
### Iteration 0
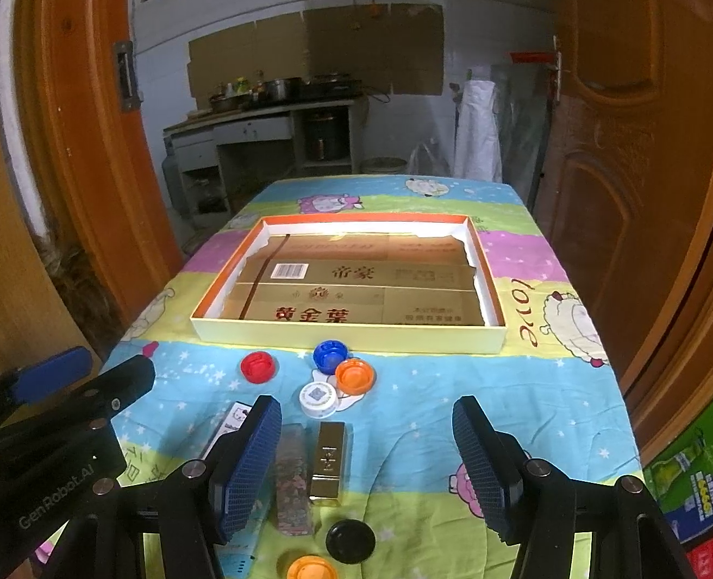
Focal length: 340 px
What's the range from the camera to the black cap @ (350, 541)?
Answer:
0.158 metres or so.
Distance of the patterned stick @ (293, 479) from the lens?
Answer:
Close to 0.188 metres.
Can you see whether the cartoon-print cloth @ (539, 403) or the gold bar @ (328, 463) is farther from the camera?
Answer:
That would be the cartoon-print cloth.

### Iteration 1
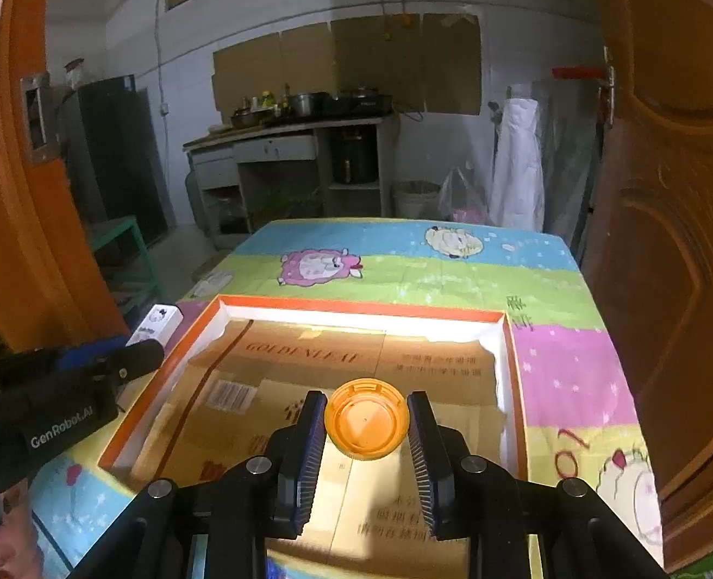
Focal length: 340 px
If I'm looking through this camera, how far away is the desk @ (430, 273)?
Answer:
I'd estimate 0.412 metres.

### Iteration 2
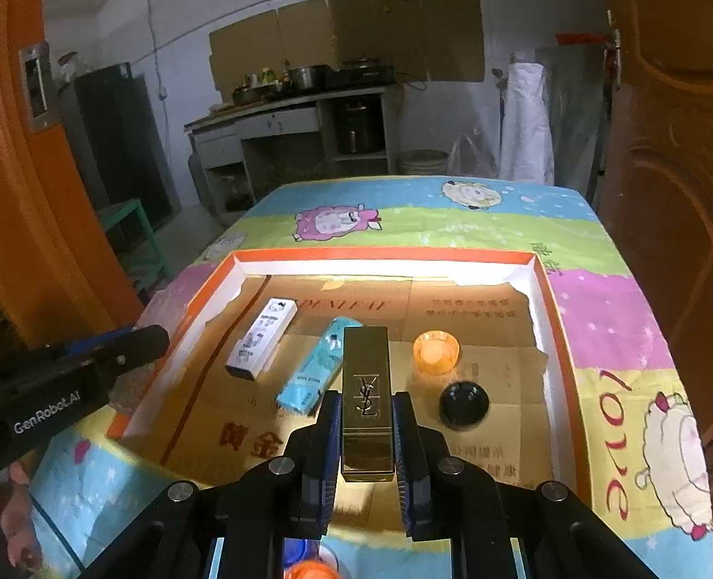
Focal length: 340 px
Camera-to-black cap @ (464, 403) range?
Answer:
Maybe 0.182 metres.
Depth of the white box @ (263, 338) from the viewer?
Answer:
It's roughly 0.248 metres from the lens.
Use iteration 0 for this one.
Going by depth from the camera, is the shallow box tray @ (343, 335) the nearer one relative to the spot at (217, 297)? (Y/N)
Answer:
Y.

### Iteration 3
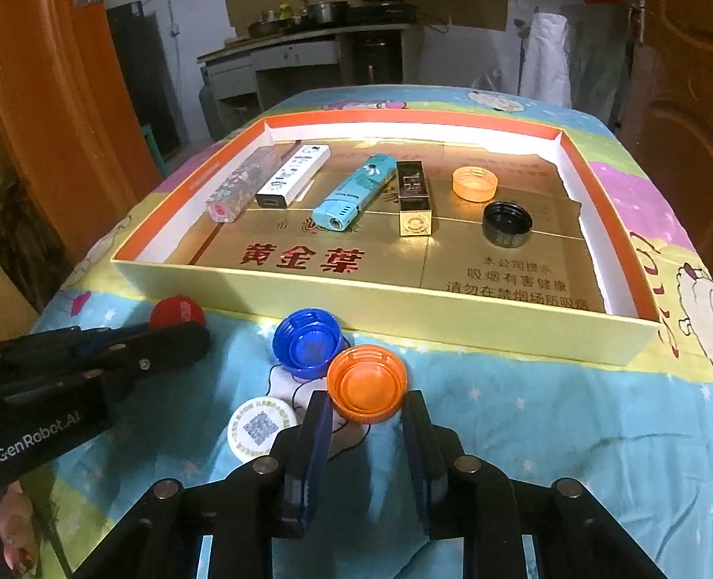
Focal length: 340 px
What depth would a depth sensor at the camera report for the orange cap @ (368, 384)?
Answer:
Close to 0.125 metres.

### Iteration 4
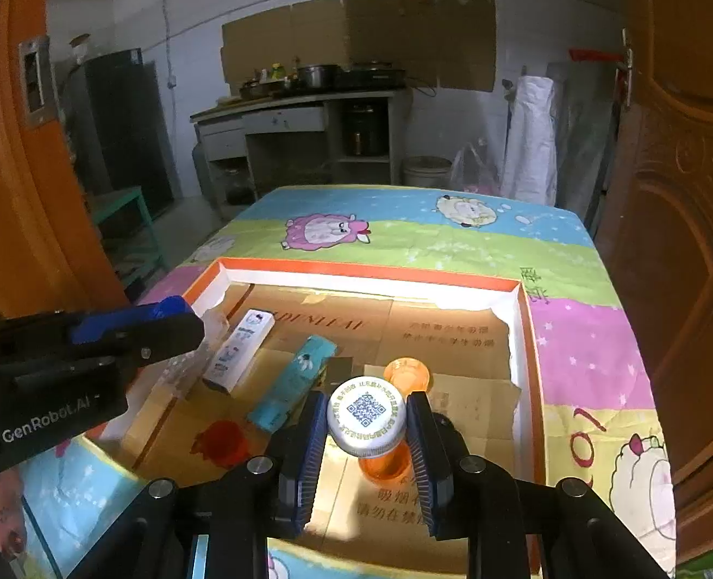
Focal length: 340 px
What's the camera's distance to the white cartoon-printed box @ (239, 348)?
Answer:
Its depth is about 0.247 metres.
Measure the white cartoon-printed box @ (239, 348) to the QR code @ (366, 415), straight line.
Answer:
About 0.163 metres.
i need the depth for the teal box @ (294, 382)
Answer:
The depth is 0.220 metres.
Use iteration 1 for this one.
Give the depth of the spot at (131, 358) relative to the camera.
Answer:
The spot at (131, 358) sits about 0.147 metres away.
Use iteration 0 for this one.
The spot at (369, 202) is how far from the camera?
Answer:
Approximately 0.582 metres.

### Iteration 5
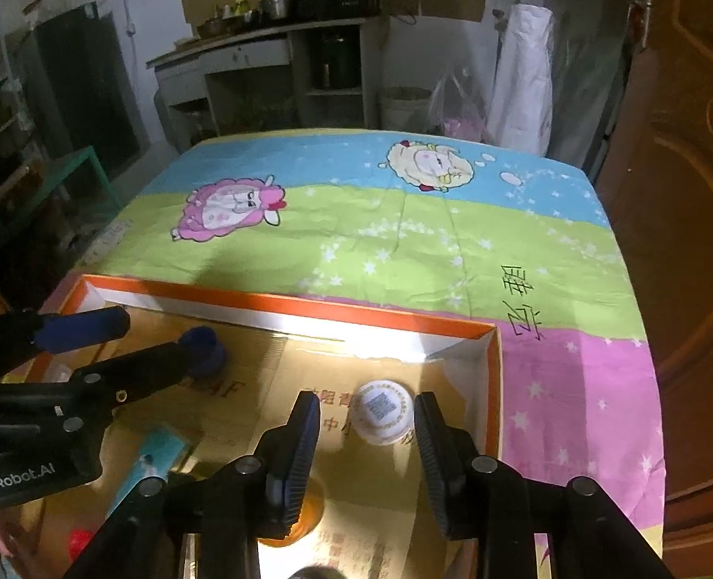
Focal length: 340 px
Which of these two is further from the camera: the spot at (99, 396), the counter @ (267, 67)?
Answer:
The counter @ (267, 67) is farther.
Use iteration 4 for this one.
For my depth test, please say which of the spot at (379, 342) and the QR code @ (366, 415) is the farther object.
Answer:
The spot at (379, 342) is farther.
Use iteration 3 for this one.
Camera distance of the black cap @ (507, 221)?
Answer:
Estimated at 0.178 metres.
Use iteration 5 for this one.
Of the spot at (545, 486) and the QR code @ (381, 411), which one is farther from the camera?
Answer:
Looks like the QR code @ (381, 411).
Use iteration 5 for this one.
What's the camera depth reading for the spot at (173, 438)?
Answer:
Somewhere near 0.137 metres.
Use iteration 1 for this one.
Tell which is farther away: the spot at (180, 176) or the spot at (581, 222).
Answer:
The spot at (180, 176) is further away.
